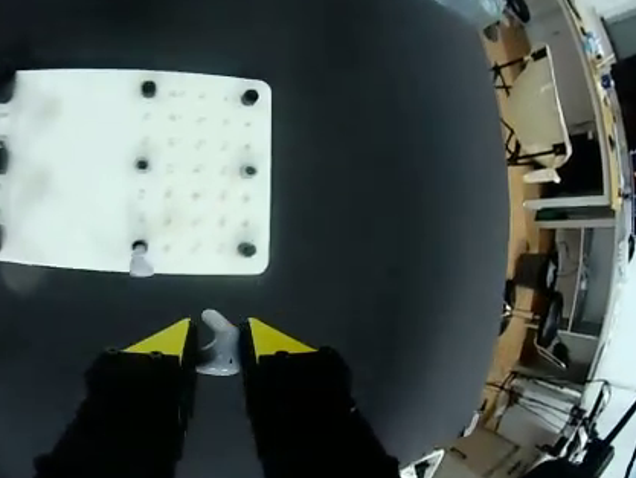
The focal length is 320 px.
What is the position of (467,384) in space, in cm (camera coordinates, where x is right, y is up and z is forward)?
(24.2, -22.0, 42.2)

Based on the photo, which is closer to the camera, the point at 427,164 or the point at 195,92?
the point at 195,92

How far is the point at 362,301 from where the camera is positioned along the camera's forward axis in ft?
1.01

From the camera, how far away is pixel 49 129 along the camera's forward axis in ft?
0.55

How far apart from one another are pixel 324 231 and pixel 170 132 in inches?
5.97

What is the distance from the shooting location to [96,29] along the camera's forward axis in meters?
0.18

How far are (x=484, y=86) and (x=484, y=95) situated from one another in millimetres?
17

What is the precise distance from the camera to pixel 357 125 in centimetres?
29.3

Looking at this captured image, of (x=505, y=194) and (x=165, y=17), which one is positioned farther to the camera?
(x=505, y=194)

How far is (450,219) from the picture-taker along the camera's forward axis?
14.25 inches

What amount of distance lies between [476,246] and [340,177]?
0.23 m

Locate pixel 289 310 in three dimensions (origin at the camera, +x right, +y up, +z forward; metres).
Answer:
(-0.023, -0.062, 0.273)

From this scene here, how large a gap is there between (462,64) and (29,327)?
0.58 metres

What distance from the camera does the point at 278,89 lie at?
0.833ft

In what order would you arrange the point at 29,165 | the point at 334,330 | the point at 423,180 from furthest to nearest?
the point at 423,180 > the point at 334,330 > the point at 29,165

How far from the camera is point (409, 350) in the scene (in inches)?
13.67

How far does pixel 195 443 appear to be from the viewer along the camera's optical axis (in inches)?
9.68

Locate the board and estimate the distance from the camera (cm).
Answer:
[70,180], 18.0 cm

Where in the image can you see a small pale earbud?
(217, 344)
